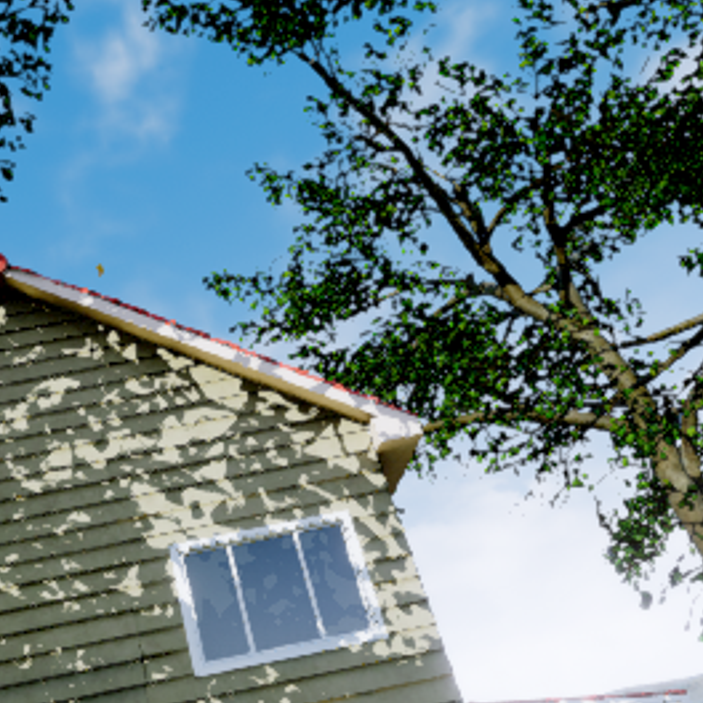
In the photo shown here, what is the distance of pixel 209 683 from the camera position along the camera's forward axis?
27.3 ft

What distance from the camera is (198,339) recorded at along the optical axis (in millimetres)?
10070

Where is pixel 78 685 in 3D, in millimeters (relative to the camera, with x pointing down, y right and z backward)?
(3373, -2732, -8076)

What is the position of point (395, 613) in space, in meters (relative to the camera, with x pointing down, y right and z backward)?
(2.72, 0.38, -9.02)

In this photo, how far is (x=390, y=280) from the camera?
25308mm

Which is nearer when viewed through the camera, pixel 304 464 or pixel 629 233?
pixel 304 464

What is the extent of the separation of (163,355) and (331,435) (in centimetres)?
224

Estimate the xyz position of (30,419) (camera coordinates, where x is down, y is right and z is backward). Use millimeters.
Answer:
(819, -3786, -9484)

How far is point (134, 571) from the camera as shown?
877 centimetres

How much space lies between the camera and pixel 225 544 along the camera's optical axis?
9121 millimetres

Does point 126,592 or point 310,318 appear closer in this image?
point 126,592

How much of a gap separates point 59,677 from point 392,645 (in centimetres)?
338

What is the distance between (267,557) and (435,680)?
203cm

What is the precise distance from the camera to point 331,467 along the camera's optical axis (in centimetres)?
977

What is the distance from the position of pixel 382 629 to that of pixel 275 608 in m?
1.09

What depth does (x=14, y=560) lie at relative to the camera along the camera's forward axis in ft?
28.2

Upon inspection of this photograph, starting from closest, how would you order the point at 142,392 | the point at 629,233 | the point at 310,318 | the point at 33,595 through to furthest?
the point at 33,595
the point at 142,392
the point at 310,318
the point at 629,233

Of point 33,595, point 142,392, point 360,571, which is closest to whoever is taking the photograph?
point 33,595

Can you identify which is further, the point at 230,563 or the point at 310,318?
the point at 310,318

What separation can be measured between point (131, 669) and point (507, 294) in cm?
2729

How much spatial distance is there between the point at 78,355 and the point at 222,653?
12.9ft

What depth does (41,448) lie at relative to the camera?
9.30 m

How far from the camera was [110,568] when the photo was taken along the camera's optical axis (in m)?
8.75
